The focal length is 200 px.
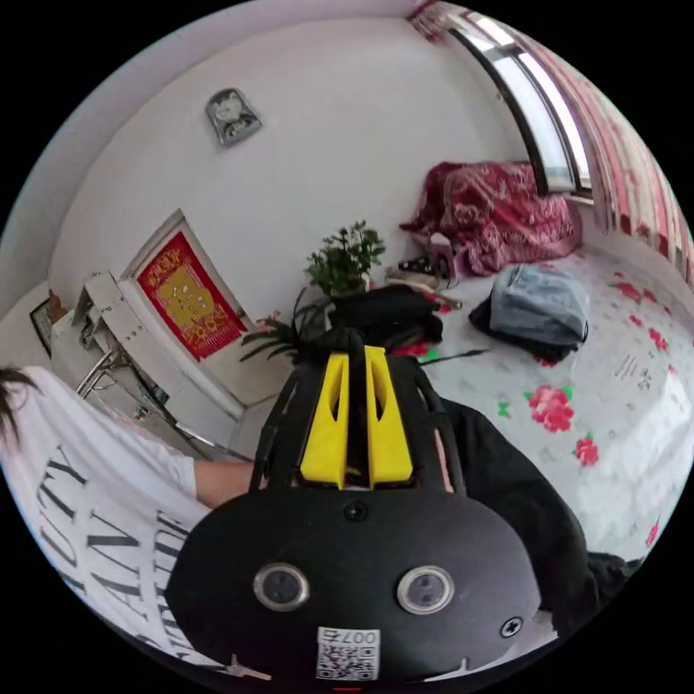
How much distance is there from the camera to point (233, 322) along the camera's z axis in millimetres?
1669

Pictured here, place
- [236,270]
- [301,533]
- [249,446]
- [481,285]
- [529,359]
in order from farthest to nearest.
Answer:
[249,446] > [236,270] > [481,285] > [529,359] > [301,533]

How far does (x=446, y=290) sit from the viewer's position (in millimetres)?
1003

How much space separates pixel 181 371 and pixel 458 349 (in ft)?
7.79

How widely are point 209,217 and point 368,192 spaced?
3.643 ft

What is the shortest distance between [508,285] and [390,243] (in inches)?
39.38

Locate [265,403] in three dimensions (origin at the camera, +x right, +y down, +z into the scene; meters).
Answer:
(-0.977, 0.597, 2.285)

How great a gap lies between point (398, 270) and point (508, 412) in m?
1.08

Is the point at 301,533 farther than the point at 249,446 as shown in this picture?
No

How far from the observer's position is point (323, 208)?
45.02 inches

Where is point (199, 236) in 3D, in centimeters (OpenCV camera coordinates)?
(-105.1, -83.7, 107.7)

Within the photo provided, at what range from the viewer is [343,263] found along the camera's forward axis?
0.98 m

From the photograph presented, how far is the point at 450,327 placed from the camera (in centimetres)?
79.2

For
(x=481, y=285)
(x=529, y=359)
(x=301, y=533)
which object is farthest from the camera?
(x=481, y=285)

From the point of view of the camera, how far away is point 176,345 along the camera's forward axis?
1.59 metres

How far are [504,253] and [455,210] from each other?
1.262 ft

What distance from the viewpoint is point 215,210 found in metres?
1.00

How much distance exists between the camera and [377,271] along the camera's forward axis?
1378 millimetres

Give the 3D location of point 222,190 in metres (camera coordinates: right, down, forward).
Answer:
(-0.833, -1.091, 0.932)

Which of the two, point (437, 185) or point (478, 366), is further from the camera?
point (437, 185)

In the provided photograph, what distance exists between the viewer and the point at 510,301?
529 mm

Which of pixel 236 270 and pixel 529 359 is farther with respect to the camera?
pixel 236 270

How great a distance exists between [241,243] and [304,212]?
485 mm
